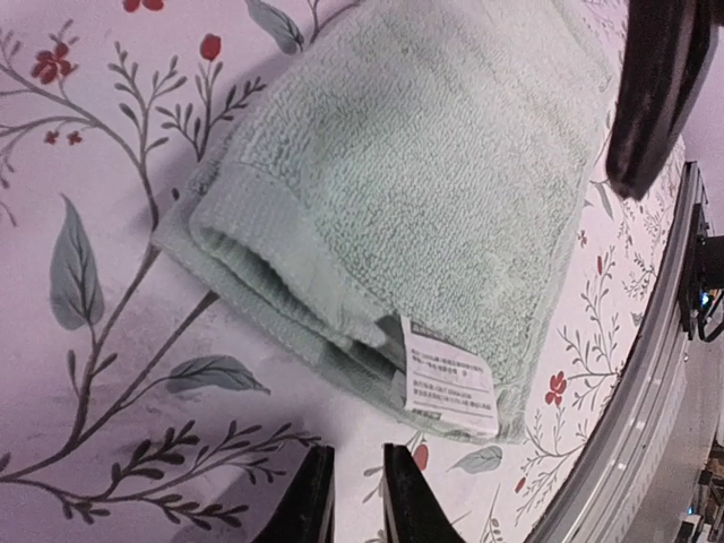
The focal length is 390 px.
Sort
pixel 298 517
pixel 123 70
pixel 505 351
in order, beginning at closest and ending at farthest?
pixel 298 517 → pixel 123 70 → pixel 505 351

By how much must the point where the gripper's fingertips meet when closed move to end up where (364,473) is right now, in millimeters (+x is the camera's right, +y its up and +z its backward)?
(2, -13, -16)

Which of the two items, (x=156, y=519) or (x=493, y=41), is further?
(x=493, y=41)

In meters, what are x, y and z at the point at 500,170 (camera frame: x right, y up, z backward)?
(0.052, 0.035, -0.132)

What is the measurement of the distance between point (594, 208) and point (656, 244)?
0.133m

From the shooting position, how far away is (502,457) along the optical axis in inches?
5.61

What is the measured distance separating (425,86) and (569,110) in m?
0.109

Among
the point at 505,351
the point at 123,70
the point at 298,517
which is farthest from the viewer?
the point at 505,351

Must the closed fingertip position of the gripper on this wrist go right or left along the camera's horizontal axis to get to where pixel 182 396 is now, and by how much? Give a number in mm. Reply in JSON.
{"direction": "left", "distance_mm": 44}

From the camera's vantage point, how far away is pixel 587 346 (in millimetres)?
181

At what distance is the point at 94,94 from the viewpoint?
7.8 centimetres

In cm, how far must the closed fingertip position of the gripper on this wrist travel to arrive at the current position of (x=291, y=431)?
2.1

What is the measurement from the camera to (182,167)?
3.54 inches

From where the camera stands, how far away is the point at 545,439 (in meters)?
0.159

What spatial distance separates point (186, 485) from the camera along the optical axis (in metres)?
0.083

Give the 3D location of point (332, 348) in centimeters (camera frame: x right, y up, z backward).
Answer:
(-0.7, -2.1, -9.6)

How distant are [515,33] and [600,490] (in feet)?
0.918

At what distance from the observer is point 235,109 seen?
0.321 ft

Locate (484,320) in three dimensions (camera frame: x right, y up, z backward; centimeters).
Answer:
(4.1, -1.8, -12.1)

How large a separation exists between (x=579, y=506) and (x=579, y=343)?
11.6cm

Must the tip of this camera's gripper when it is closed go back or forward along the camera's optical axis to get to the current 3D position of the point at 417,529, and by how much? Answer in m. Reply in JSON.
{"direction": "back", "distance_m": 0.036}

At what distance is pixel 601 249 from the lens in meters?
0.196

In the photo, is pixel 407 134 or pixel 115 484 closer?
pixel 115 484

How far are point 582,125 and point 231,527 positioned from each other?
0.784 ft

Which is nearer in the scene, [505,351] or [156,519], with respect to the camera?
[156,519]

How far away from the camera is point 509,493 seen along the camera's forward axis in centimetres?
14.5

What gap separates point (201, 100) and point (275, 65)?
26 millimetres
